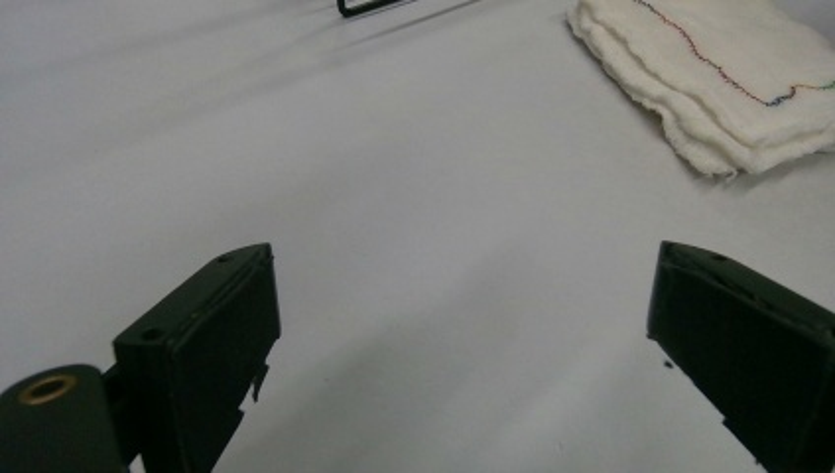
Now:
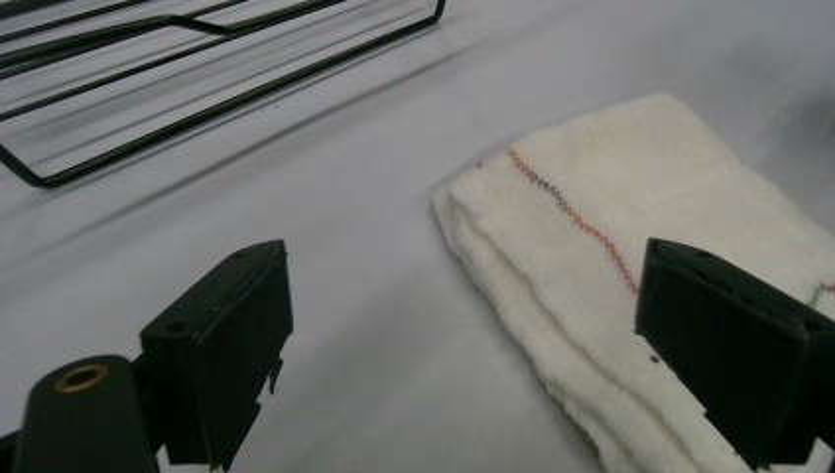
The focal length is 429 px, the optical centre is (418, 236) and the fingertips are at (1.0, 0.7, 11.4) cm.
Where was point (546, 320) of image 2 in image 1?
[651, 77]
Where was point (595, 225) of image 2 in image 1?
[674, 20]
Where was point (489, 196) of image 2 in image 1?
[604, 3]
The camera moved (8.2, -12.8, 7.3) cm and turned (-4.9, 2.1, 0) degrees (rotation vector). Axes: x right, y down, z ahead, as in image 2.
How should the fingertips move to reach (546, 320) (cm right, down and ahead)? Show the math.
Same point in image 1: (651, 77)
Lens distortion: small
Without the rotation = (651, 77) rotated by (4.9, -2.1, 0) degrees = (639, 37)
Parallax in y = 37 - 320 = -283 px
Pixels from centre = 37 - 236 = -199 px
Depth = (focal length * move down - pixels from centre * move ahead) / parallax = (429 * (-12.8) - (-199) * 7.3) / (-283) = (-5491.2 - (-1452.7)) / (-283) = -4038.5 / (-283) = 14.3 cm
Right of the camera = (x - centre x) * depth / focal length = (546 - 418) * 14.3 / 429 = 4.3 cm
Down from the camera = (y - centre y) * depth / focal length = (320 - 236) * 14.3 / 429 = 2.8 cm
Offset = (right, down, depth) - fingertips = (4.3, 2.8, 14.3) - (1.0, 0.7, 11.4) = (3.3, 2.1, 2.9) cm
Between the fingers? no
